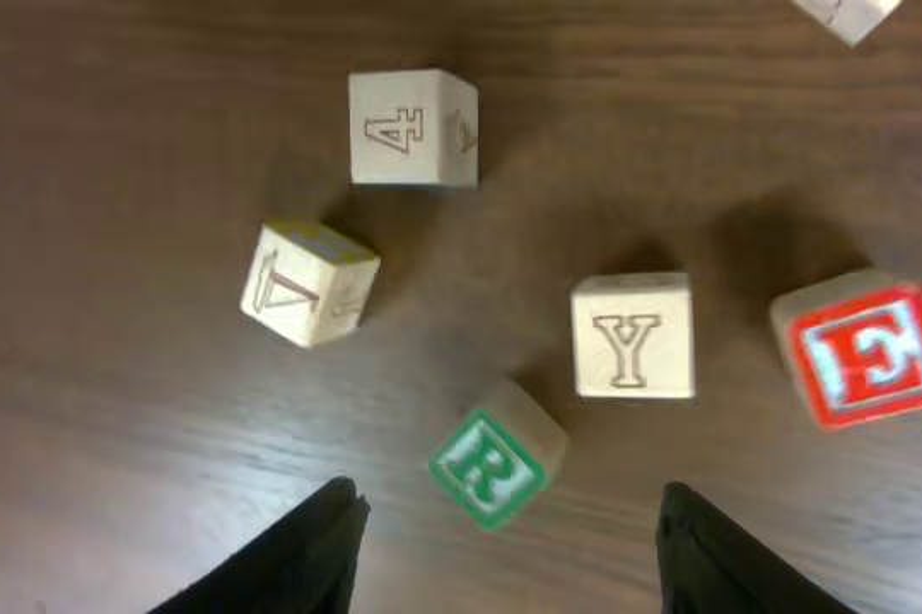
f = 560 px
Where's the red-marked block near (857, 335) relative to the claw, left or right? right
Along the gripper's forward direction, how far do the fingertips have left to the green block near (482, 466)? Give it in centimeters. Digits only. 6
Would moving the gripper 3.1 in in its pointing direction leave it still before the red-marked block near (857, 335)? Nope
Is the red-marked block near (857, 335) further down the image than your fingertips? Nope
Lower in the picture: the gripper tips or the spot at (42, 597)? The spot at (42, 597)
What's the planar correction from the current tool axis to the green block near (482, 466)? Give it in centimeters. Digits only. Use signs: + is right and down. -1, 4
